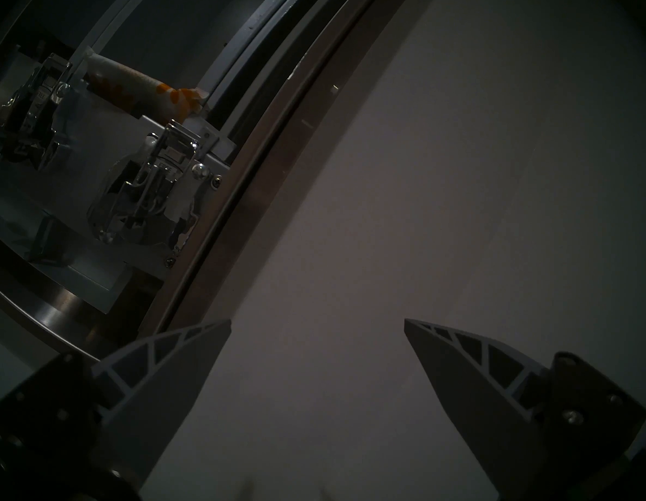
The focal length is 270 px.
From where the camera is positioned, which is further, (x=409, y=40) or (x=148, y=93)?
(x=409, y=40)

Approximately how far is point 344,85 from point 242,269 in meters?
0.198

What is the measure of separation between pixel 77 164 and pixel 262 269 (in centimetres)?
17.2

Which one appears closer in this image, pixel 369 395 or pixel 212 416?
pixel 212 416

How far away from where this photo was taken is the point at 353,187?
0.854 feet

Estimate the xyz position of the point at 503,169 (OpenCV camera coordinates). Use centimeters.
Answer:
(22.3, -10.0, 30.5)

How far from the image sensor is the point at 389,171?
267 mm

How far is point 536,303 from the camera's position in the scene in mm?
276

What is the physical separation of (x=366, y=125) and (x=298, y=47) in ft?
0.308

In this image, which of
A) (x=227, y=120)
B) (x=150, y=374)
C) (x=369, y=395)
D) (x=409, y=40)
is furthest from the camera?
(x=369, y=395)

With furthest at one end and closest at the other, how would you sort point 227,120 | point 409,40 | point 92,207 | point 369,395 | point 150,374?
point 369,395 > point 409,40 > point 227,120 > point 92,207 > point 150,374

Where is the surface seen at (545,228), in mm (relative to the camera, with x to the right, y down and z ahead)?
(267, -26, 287)

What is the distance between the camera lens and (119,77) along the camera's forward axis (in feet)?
0.525

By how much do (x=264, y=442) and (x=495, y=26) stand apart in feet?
1.949

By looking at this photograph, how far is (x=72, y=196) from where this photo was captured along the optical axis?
0.166 m

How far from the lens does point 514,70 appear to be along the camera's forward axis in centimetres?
29.3

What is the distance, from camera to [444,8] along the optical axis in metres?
0.255

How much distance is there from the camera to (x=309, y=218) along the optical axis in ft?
0.832

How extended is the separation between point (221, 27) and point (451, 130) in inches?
10.88

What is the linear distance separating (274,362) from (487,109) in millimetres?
378

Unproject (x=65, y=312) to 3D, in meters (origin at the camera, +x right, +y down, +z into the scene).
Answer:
(-0.200, 0.048, 0.170)

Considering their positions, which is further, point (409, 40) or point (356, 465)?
point (356, 465)

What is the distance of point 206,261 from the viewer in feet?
0.751
